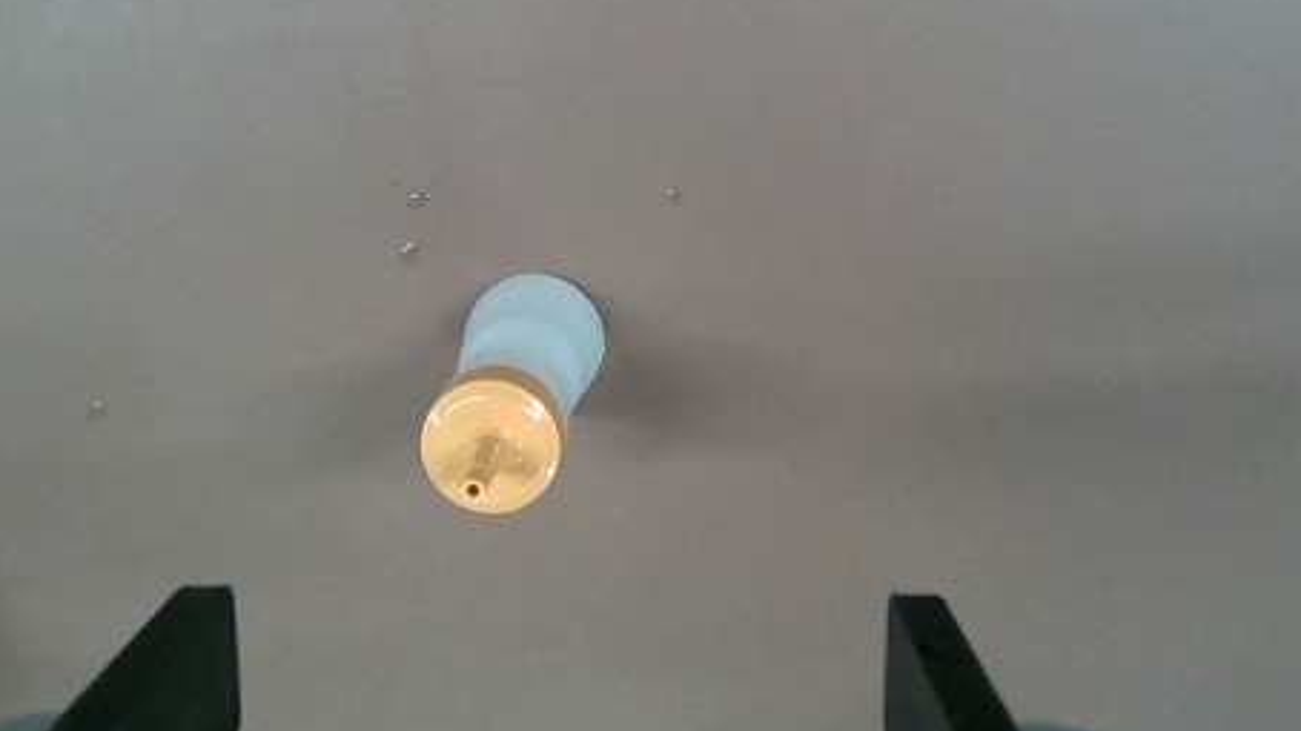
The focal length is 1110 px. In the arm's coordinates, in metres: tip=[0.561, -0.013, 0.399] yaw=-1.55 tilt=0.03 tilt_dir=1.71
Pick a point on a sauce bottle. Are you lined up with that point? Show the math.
Sauce bottle: at (502, 399)
Spot straight below the gripper: (636, 236)
Error right in the picture ≈ -0.047 m
Error up in the picture ≈ -0.038 m
Picture right, in the arm's axes = (cos(yaw), sin(yaw)) = (cos(-1.55), sin(-1.55)) = (0.021, -1.000)
Picture up, in the arm's axes = (-sin(yaw), cos(yaw)) = (1.000, 0.021)
Move = error right × picture right + error up × picture up = -0.047 × (0.021, -1.000) + (-0.038) × (1.000, 0.021) = (-0.039, 0.046) m
New position = tip + move = (0.561, -0.013) + (-0.039, 0.046) = (0.522, 0.033) m
Distance to move = √((-0.039)² + 0.046²) = 0.060 m
Lined up (within 0.02 m)? 0.060 ≥ 0.02, so no
